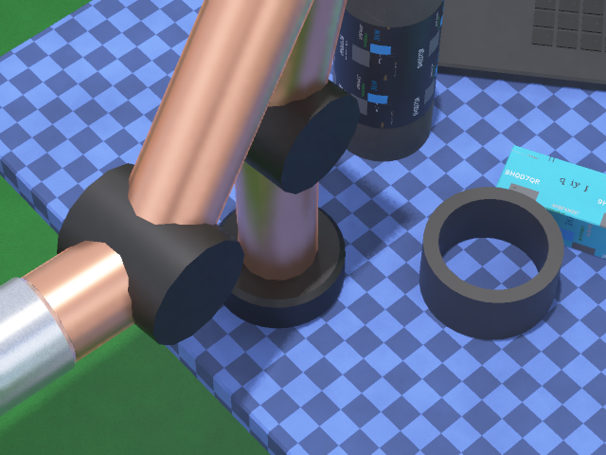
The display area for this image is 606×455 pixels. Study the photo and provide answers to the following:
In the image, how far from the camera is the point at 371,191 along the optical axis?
1.234 meters

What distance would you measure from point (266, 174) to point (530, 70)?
340 mm

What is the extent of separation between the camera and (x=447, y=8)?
1.323m

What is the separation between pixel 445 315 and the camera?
3.797 ft

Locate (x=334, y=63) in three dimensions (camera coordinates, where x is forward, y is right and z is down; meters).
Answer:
(1.204, 0.023, -0.119)

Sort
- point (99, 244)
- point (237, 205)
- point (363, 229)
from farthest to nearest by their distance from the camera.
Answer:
point (363, 229) → point (237, 205) → point (99, 244)

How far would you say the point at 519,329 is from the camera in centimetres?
115.6

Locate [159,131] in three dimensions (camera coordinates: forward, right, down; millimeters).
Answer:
(913, -79, -53)

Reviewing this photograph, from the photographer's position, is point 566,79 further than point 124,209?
Yes

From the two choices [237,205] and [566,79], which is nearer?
[237,205]

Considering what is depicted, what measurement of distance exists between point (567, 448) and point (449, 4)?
393mm

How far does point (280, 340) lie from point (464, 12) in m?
0.329

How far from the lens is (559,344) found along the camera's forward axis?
1.158 meters

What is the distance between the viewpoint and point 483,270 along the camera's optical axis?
1194mm

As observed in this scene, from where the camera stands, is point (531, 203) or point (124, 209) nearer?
point (124, 209)

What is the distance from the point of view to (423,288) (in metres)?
1.171

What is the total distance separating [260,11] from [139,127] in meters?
0.394

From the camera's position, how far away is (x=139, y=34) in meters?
1.322

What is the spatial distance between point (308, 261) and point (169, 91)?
0.261m

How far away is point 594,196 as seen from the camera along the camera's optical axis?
1185 millimetres

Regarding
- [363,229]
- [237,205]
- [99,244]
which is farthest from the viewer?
[363,229]

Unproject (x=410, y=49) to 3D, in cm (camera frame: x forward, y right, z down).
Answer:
(115.0, 7.4, -12.3)

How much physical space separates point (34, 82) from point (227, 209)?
195 mm
